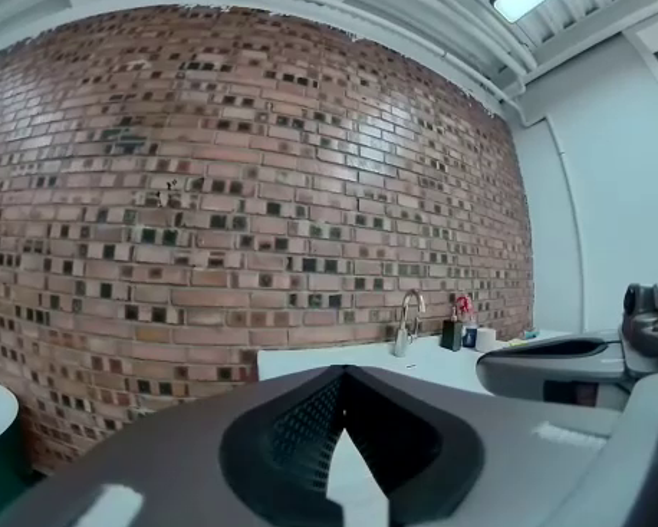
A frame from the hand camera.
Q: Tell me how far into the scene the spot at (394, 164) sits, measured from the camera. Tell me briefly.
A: Looks like 89.3 centimetres.
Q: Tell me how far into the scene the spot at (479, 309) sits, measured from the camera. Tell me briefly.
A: Looks like 101.8 centimetres.
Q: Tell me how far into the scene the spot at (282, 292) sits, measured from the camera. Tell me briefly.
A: Looks like 70.5 centimetres.
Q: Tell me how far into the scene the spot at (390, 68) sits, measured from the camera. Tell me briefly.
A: Looks like 96.7 centimetres.
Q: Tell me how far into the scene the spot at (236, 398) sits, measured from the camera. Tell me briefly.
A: Looks like 6.9 centimetres.
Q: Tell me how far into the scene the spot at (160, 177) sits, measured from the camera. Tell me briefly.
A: Looks like 59.6 centimetres.
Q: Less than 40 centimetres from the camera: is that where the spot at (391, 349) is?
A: no
